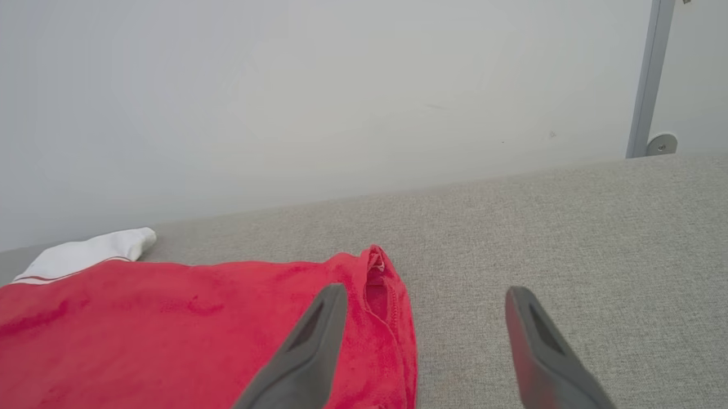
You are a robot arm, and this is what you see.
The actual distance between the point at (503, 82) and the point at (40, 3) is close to 527 millimeters.
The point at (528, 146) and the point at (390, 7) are 241 millimeters apart.
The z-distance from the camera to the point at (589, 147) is 509 millimeters.
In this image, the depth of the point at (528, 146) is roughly 520 millimeters.
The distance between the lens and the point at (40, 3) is 492 millimeters.
